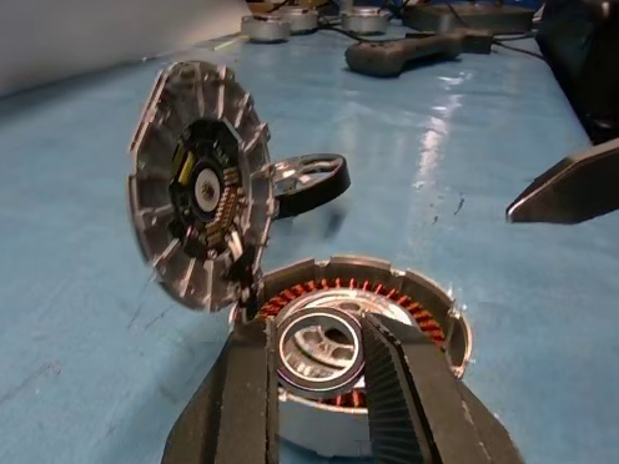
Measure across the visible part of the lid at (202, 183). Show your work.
Physical span ≈ 8.9 cm
Endpoints: (202, 62), (202, 309)
Apparent span = 309 - 62 = 247 px
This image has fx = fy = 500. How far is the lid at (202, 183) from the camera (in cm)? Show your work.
Depth = focal length · physical span / apparent span = 500 · 8.9 / 247 = 18.0 cm
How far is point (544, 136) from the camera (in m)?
0.46
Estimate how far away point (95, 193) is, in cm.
36.9
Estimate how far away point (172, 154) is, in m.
0.17
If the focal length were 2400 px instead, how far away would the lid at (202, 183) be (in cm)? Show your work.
Depth = focal length · physical span / apparent span = 2400 · 8.9 / 247 = 86.5 cm
